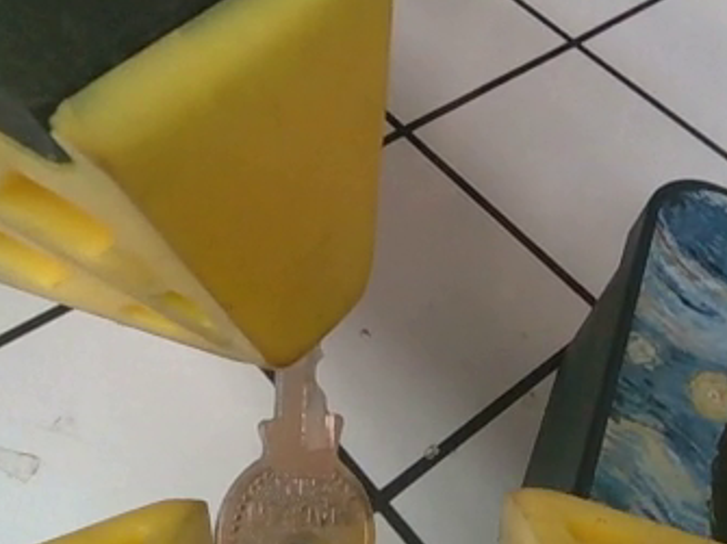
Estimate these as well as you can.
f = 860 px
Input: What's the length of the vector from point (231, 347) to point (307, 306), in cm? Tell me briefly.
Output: Point (231, 347) and point (307, 306) are 0.8 centimeters apart.
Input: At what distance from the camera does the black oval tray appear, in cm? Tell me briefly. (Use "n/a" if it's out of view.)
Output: n/a
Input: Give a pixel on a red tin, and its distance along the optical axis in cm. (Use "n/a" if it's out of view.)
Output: n/a
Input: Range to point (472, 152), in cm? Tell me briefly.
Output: The camera depth at point (472, 152) is 31.4 centimeters.
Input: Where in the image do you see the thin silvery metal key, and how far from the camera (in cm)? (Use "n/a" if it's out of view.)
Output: (285, 510), 9.2 centimeters
